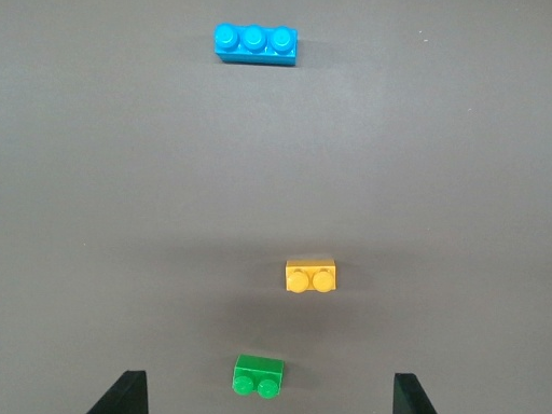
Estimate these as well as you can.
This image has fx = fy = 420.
What's the depth of the yellow block at <312, 276> in this frame? Roughly is fine. -> ~52cm
what depth is the green brick at <260, 375> at
Roughly is fine. -> ~53cm
What is the distance between the camera and point <236, 70>? Roughly is fine. -> ~53cm
the depth at point <442, 150>? Roughly is fine. -> ~52cm
How far does the camera sit from point <377, 22>? Roughly is fine. -> ~51cm
Measure how far the yellow block at <312, 276> and point <377, 22> are from each other. Roughly is fine. -> ~32cm
